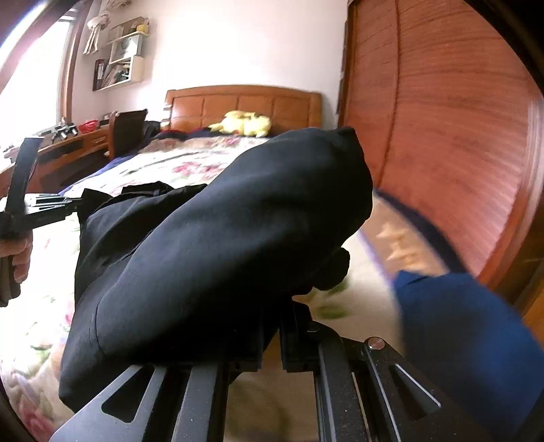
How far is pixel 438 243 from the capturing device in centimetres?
39.1

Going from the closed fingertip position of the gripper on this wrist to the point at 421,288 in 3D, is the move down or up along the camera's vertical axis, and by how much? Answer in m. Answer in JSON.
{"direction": "down", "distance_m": 0.051}

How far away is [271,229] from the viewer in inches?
2.83

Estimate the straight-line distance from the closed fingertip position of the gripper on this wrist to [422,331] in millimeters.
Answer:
218

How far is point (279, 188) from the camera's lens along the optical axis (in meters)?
0.08

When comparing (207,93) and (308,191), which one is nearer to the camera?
(308,191)

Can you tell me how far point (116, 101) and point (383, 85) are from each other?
2.33 metres

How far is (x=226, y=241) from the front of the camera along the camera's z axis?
0.230 feet

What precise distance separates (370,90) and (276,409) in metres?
1.24

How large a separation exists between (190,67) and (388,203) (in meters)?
1.90

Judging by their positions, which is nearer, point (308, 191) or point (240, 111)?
point (308, 191)

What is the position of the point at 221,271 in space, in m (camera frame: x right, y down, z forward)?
(-0.015, 0.013, 0.065)

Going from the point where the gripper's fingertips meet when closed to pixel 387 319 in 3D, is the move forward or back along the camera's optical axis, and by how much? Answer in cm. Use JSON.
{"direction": "forward", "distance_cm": 11.5}

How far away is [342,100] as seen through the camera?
1187 mm

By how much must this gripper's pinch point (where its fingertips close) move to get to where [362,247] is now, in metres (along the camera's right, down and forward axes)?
(0.189, -0.002, 0.273)

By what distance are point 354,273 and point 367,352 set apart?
1.022 ft

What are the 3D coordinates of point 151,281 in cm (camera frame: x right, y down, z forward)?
(-4.2, 1.8, 6.5)

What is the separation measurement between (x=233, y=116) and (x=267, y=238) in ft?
5.20

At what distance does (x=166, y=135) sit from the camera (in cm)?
141.7

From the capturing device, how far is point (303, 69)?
1388 millimetres

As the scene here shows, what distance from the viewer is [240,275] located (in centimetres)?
6.6

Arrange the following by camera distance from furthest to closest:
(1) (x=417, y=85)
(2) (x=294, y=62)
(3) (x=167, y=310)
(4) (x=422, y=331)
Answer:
(2) (x=294, y=62)
(1) (x=417, y=85)
(4) (x=422, y=331)
(3) (x=167, y=310)

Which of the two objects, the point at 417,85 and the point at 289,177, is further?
the point at 417,85

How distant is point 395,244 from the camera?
0.39 m

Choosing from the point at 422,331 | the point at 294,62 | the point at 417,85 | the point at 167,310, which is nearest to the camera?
the point at 167,310

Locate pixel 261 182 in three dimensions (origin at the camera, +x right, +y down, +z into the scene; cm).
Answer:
(-0.3, -1.8, 7.9)

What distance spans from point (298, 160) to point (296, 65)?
1884 mm
